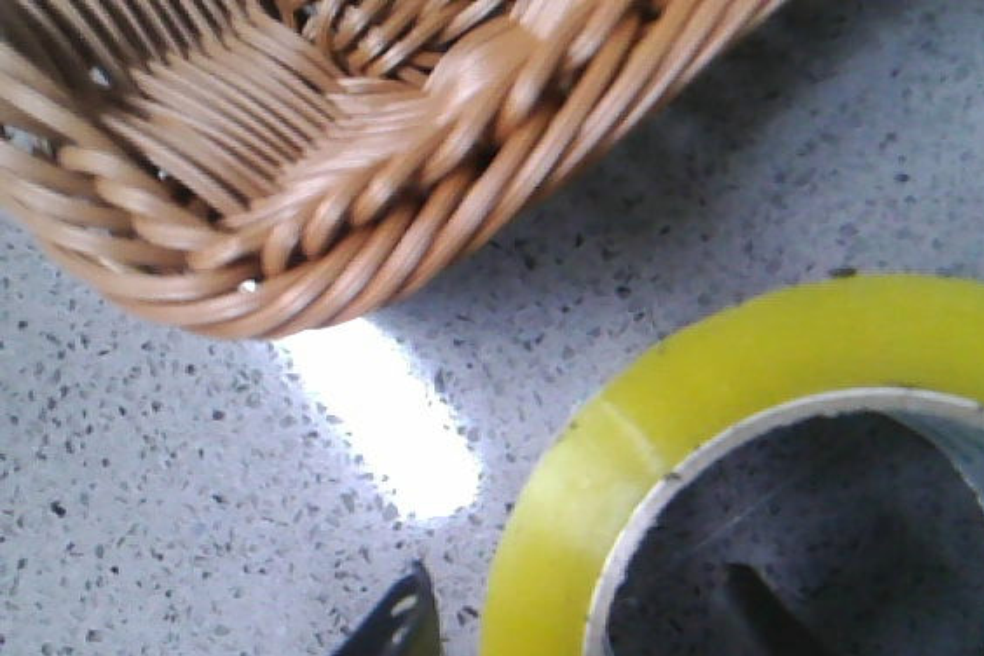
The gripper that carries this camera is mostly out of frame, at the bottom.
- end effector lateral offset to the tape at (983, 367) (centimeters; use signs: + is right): +5.1
